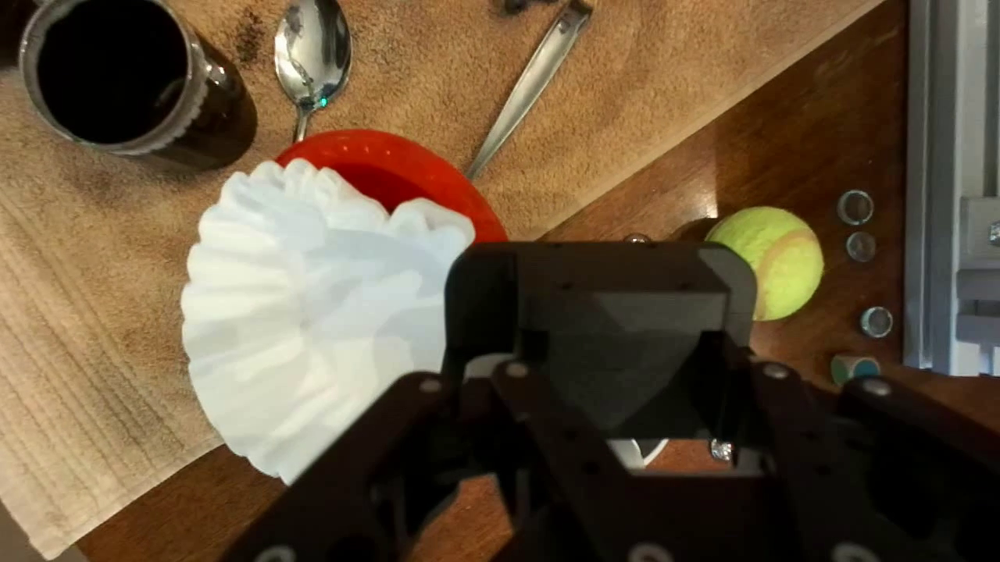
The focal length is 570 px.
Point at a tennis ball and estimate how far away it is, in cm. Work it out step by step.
Pixel: (762, 232)
Opposite edges: (743, 209), (802, 305)
Span in pixels = sqrt((802 - 743)^2 + (305 - 209)^2) = 113 px
Real span ≈ 5.9 cm
Depth = focal length * real span / span in pixels = 570 * 5.9 / 113 = 29.8 cm
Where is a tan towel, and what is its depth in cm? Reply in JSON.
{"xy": [105, 428], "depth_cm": 33.2}
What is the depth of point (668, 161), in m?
0.350
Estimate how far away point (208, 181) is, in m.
0.332
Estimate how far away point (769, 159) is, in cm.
35.3
